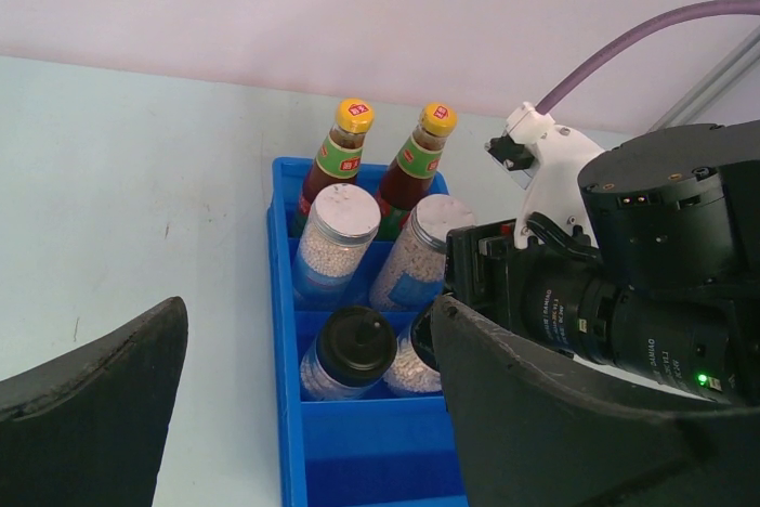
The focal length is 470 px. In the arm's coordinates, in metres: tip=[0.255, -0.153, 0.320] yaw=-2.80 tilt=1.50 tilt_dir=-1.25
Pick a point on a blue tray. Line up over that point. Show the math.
Blue tray: at (367, 449)
Spot straight below the gripper: (230, 478)
Error right in the picture ≈ 0.124 m
Error up in the picture ≈ 0.028 m
Picture right, in the arm's axes = (cos(yaw), sin(yaw)) = (cos(-2.80), sin(-2.80)) = (-0.942, -0.335)
Picture up, in the arm's axes = (-sin(yaw), cos(yaw)) = (0.335, -0.942)
Move = error right × picture right + error up × picture up = 0.124 × (-0.942, -0.335) + 0.028 × (0.335, -0.942) = (-0.107, -0.068) m
New position = tip + move = (0.255, -0.153) + (-0.107, -0.068) = (0.148, -0.221) m
Length of the move = √((-0.107)² + (-0.068)²) = 0.127 m
Already lined up (within 0.02 m)? 0.127 ≥ 0.02, so no
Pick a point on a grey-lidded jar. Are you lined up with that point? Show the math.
Grey-lidded jar: at (408, 281)
Spot straight below the gripper: (230, 478)
Error right in the picture ≈ 0.145 m
Error up in the picture ≈ 0.162 m
Picture right, in the arm's axes = (cos(yaw), sin(yaw)) = (cos(-2.80), sin(-2.80)) = (-0.942, -0.335)
Picture up, in the arm's axes = (-sin(yaw), cos(yaw)) = (0.335, -0.942)
Move = error right × picture right + error up × picture up = 0.145 × (-0.942, -0.335) + 0.162 × (0.335, -0.942) = (-0.082, -0.201) m
New position = tip + move = (0.255, -0.153) + (-0.082, -0.201) = (0.173, -0.354) m
Length of the move = √((-0.082)² + (-0.201)²) = 0.217 m
Lined up (within 0.02 m)? 0.217 ≥ 0.02, so no
